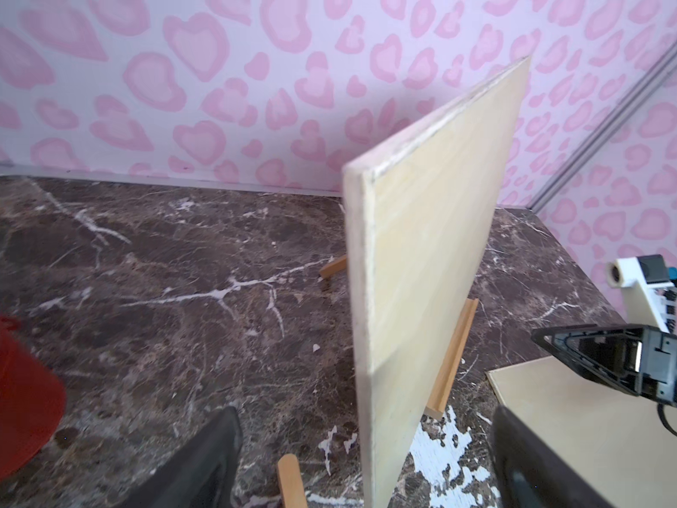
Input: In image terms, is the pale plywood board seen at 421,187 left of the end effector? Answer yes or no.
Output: no
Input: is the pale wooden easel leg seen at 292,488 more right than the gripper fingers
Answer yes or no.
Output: no
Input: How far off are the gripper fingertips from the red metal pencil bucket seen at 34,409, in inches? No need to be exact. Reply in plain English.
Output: Close to 12 inches.
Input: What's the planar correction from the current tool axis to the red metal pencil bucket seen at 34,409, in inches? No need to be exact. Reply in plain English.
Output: Go 10 inches left and 5 inches down.
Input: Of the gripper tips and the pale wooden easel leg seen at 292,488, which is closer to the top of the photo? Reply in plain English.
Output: The gripper tips are closer to the top edge than the pale wooden easel leg seen at 292,488.
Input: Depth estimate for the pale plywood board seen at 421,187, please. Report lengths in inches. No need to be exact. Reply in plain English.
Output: It's roughly 4 inches from the lens.
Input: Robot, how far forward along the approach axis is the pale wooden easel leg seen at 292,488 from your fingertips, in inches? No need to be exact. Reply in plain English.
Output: About 3 inches, forward only.
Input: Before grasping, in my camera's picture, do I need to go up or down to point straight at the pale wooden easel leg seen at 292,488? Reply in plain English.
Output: I'd say down.
